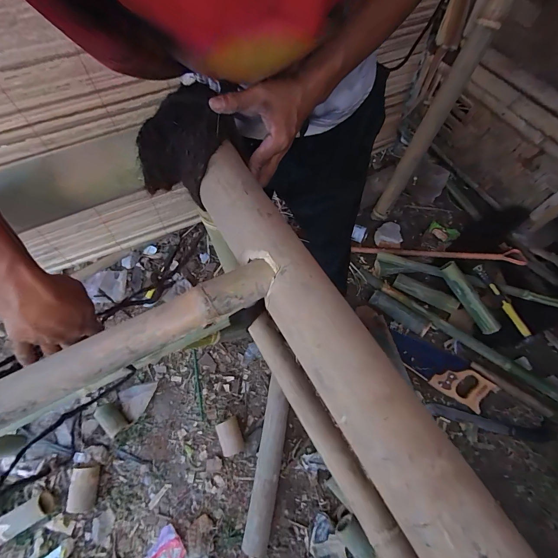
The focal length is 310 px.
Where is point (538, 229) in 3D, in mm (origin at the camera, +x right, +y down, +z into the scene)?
(1052, -199, 1260)

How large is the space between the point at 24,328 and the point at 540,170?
146.1 centimetres

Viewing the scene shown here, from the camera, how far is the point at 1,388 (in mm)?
265

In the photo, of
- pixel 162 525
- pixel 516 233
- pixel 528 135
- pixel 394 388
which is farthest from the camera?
pixel 516 233

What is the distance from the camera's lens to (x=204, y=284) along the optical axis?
0.300 meters

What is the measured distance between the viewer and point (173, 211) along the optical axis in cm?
119.2

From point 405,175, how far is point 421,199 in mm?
184

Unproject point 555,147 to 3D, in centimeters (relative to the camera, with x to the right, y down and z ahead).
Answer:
(91.8, -43.8, 103.1)

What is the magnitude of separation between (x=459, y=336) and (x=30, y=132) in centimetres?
142.1

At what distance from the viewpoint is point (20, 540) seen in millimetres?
874

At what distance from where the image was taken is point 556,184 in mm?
1059

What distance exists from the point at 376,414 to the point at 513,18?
1497mm

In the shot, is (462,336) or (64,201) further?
(462,336)

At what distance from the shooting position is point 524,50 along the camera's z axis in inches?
40.58

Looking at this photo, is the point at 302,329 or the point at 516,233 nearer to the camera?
the point at 302,329

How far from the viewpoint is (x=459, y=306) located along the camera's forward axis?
110.6 cm

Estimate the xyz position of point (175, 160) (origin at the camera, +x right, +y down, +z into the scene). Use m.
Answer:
(-0.122, -0.139, 0.366)

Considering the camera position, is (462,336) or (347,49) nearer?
(347,49)

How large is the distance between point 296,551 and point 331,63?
3.751ft

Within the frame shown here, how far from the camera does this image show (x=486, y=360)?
107.6 cm

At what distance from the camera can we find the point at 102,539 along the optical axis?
35.10 inches

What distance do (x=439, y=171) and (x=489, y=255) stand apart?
40.8 centimetres

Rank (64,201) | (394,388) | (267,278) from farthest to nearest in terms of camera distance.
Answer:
(64,201) > (267,278) > (394,388)
